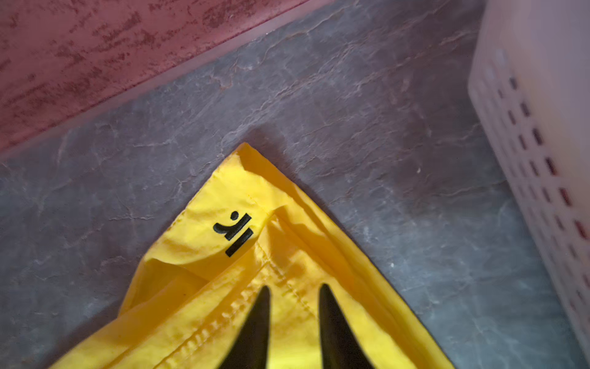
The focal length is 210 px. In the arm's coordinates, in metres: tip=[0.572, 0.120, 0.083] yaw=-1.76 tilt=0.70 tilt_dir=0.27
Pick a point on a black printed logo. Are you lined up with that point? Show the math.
Black printed logo: at (230, 231)
Where the gripper would land, going straight down: (310, 273)
Gap right in the picture ~ -0.067 m
Gap up in the picture ~ 0.023 m
Picture right, in the arm's axes = (cos(yaw), sin(yaw)) = (cos(-1.76), sin(-1.76)) = (-0.188, -0.982)
Picture up, in the arm's axes = (-sin(yaw), cos(yaw)) = (0.982, -0.188)
Move = gap right * picture right + gap up * picture up = -0.067 * (-0.188, -0.982) + 0.023 * (0.982, -0.188) = (0.035, 0.061) m
Target = tip + move = (0.572, 0.120) + (0.035, 0.061) = (0.607, 0.181) m
Distance to move = sqrt(0.035**2 + 0.061**2) = 0.070 m
Lined up (within 0.02 m)? 0.070 >= 0.02, so no
